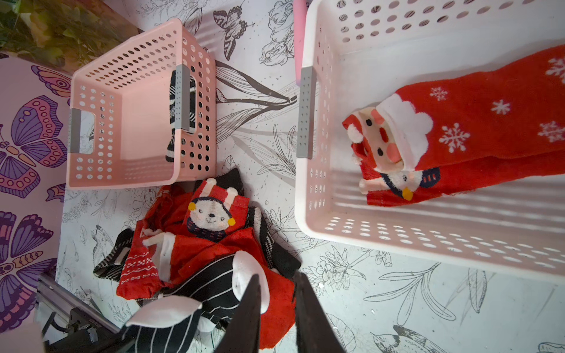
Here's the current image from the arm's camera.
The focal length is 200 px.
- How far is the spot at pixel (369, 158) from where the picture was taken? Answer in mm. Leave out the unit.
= 188
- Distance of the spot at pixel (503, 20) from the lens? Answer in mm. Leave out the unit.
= 186
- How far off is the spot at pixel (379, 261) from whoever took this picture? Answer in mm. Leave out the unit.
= 224
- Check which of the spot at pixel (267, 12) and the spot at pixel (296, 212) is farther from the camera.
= spot at pixel (267, 12)
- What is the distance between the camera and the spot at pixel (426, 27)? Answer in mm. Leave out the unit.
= 202
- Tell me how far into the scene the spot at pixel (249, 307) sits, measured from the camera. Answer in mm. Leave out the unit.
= 73
